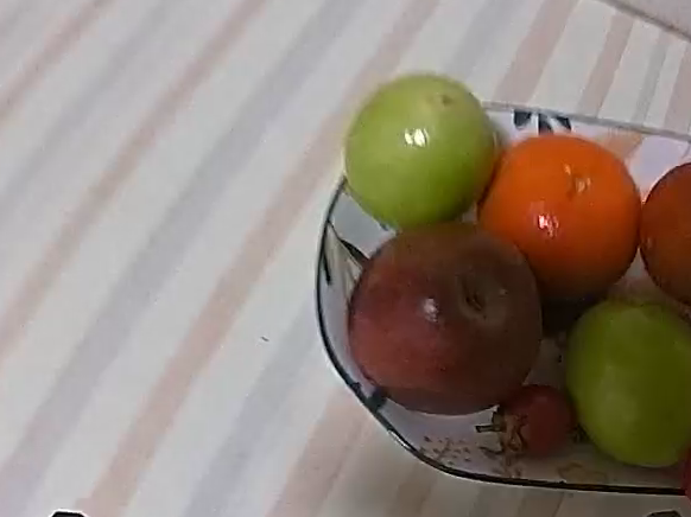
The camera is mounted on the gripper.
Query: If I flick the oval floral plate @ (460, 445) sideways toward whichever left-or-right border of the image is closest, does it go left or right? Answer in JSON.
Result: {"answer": "right"}
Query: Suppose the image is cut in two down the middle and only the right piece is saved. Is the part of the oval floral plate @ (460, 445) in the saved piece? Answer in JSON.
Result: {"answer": "yes"}
